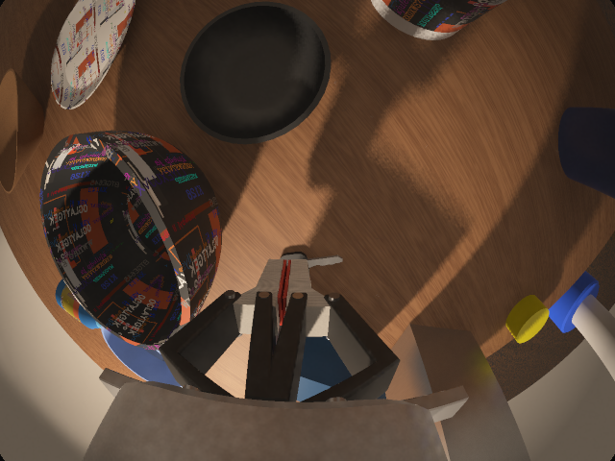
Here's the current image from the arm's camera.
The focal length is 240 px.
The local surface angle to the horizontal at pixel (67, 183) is 87 deg.
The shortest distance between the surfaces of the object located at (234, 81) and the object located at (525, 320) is 26.3cm.
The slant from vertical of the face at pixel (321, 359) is 0 deg.
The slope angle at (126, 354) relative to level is 88 deg.
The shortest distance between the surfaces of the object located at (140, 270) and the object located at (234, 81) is 1.7cm.
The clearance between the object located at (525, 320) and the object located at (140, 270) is 27.6cm.
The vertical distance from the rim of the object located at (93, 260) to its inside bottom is 7.5cm.
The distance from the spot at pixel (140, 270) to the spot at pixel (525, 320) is 35.8cm.
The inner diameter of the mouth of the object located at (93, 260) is 12.1cm.
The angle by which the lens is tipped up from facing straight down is 23 deg.
